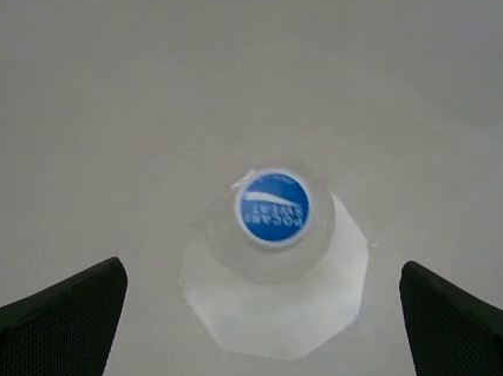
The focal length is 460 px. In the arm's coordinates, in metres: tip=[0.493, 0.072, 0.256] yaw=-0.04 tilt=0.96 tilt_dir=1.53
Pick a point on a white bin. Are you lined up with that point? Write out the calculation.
White bin: at (45, 70)
Going straight down, the gripper lands at: (273, 259)
Gap right in the picture ~ -0.063 m
Gap up in the picture ~ 0.059 m
Picture right, in the arm's axes = (cos(yaw), sin(yaw)) = (cos(-0.04), sin(-0.04)) = (0.999, -0.040)
Picture up, in the arm's axes = (-sin(yaw), cos(yaw)) = (0.040, 0.999)
Move = gap right * picture right + gap up * picture up = -0.063 * (0.999, -0.040) + 0.059 * (0.040, 0.999) = (-0.061, 0.061) m
Goal = tip + move = (0.493, 0.072) + (-0.061, 0.061) = (0.432, 0.133) m
Length of the move = sqrt((-0.061)**2 + 0.061**2) = 0.086 m
Lined up (within 0.02 m)? 0.086 >= 0.02, so no
